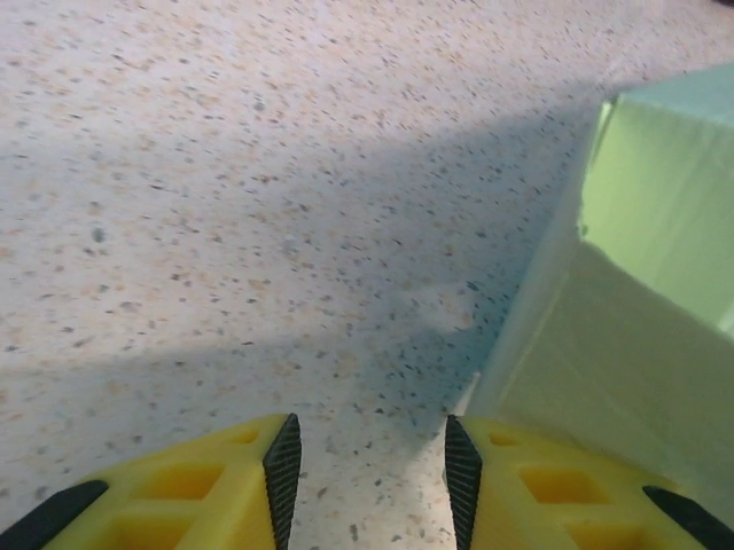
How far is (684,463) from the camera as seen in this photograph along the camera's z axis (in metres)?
0.064

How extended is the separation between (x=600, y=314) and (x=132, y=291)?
0.134 m

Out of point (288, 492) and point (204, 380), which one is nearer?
point (288, 492)

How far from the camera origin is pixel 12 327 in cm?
13.0

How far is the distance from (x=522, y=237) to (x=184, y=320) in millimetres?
141

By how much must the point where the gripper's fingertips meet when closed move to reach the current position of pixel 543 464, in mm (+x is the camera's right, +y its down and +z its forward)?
(26, -5, -24)

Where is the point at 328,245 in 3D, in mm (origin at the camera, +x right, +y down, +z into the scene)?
(-15, -11, 169)

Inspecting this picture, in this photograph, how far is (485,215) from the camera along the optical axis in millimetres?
197

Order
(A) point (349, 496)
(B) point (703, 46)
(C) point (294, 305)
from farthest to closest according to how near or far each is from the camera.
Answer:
(B) point (703, 46), (C) point (294, 305), (A) point (349, 496)

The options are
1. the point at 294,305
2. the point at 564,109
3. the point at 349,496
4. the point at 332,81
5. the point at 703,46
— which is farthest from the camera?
the point at 703,46

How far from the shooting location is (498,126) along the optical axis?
226mm

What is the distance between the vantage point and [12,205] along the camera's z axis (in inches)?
5.73

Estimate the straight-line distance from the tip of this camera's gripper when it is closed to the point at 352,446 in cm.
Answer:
5.0

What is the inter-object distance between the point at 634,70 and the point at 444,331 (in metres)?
0.243

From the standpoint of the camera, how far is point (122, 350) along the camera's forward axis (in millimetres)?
135

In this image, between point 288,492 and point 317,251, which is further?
point 317,251

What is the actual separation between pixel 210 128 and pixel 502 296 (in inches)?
5.36

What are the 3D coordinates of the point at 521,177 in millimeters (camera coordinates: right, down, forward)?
(74, -47, 214)

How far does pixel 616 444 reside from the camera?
0.071 m

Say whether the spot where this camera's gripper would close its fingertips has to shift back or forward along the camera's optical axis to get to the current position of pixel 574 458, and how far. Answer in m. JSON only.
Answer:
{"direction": "back", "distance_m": 0.023}

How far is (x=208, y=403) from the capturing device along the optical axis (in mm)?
134

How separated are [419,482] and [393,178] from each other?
120 mm

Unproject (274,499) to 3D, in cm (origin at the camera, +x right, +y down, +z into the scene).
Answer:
(-1.5, 3.7, 7.3)

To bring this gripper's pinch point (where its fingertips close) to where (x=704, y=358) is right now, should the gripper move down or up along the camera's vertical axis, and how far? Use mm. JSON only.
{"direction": "up", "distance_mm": 23}

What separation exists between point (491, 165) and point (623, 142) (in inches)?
4.95

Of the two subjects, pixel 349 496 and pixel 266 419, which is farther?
pixel 349 496

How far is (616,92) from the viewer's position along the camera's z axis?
27.0 centimetres
